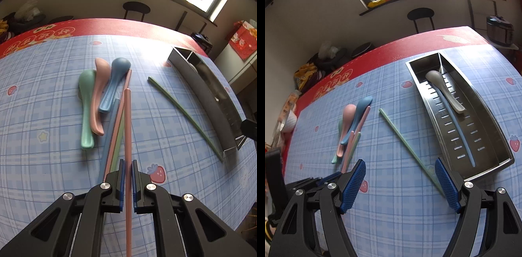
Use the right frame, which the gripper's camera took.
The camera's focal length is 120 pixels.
From where this photo was taken, how far away is the point at (317, 117)? -> 42.5 cm
Work out how far the blue chopstick at (458, 130) is from the camera's viewpoint. -> 18.4 cm
In terms of depth, which comes first from the camera: the point at (312, 109) or the point at (404, 93)? -> The point at (404, 93)
Tell me which of the steel tray at (498, 126) and the grey spoon at (446, 91) sits nearer to the lens. -> The steel tray
